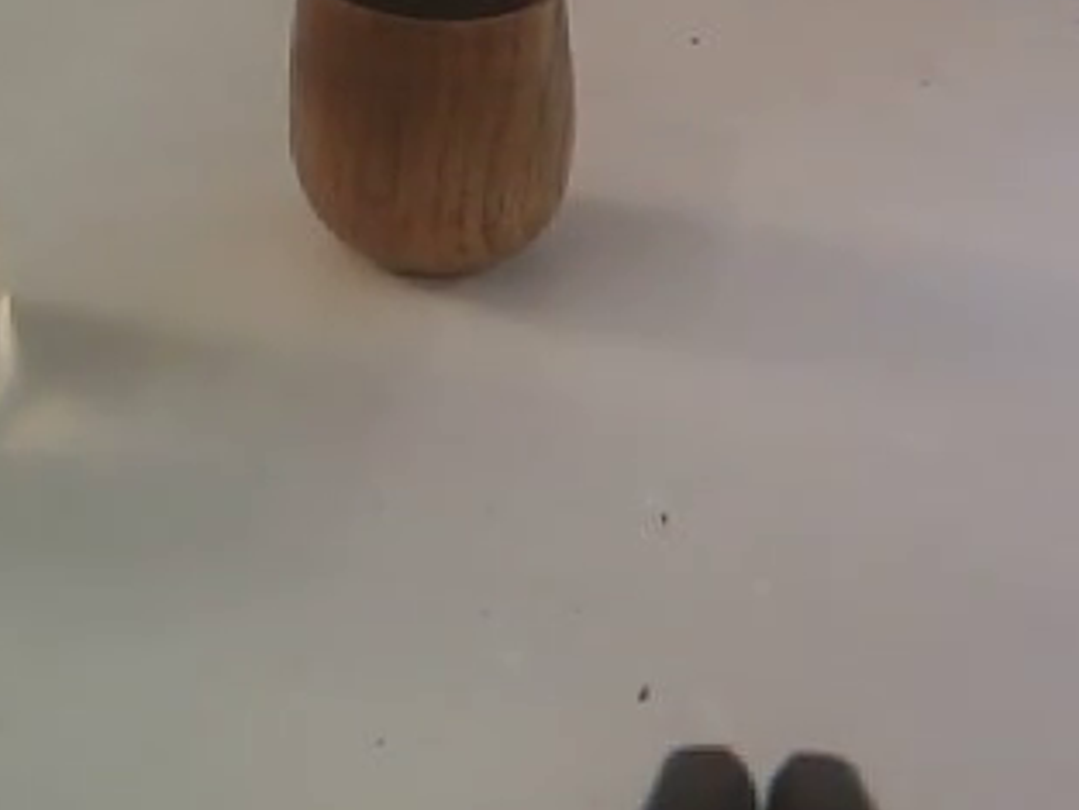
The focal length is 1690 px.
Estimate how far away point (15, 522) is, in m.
0.377
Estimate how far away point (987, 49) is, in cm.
66.1
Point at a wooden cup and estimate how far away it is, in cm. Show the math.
Position in the image: (429, 63)
Endpoints: (291, 99), (573, 99)
Apparent size = 573 - 291 = 282 px
Actual size: about 7.4 cm
Distance = focal length * actual size / apparent size = 1690 * 7.4 / 282 = 44.3 cm
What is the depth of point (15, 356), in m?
0.423
